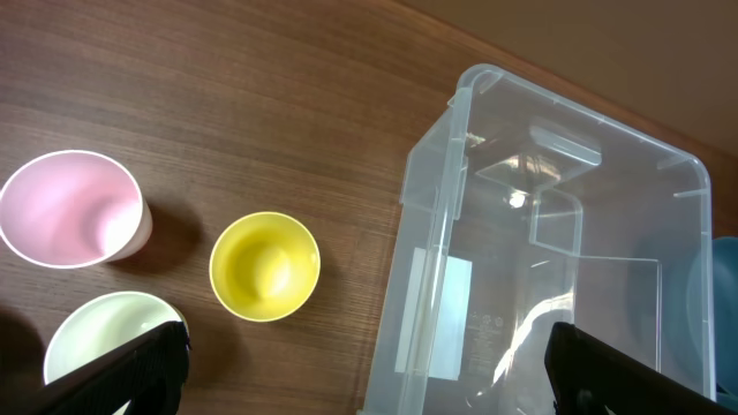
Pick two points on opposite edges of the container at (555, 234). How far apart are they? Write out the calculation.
Physical size: about 28.6 cm
Edges: (397, 239), (710, 239)
Size in pixels = 710 - 397 = 313 px
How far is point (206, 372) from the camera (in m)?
0.314
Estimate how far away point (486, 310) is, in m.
0.403
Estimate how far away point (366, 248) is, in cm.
37.7
